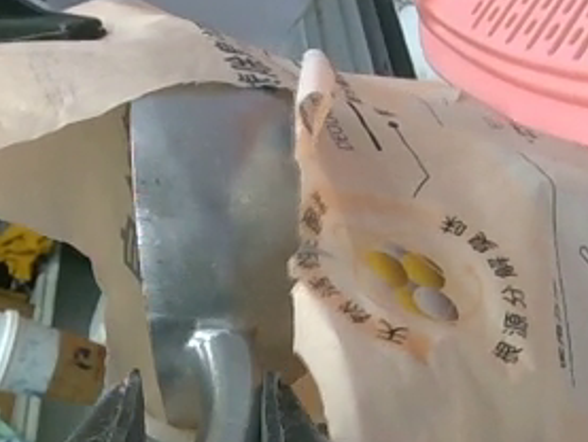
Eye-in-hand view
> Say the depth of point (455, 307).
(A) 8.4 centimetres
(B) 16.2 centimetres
(B)
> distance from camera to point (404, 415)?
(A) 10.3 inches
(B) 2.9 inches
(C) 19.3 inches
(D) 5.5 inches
(D)
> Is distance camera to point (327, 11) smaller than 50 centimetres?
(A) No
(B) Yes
(A)
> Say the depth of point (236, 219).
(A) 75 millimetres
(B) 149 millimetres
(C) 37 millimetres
(B)
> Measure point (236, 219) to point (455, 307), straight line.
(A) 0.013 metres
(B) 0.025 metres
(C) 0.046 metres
(C)
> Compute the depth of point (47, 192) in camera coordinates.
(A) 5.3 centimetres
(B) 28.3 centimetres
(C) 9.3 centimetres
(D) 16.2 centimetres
(D)
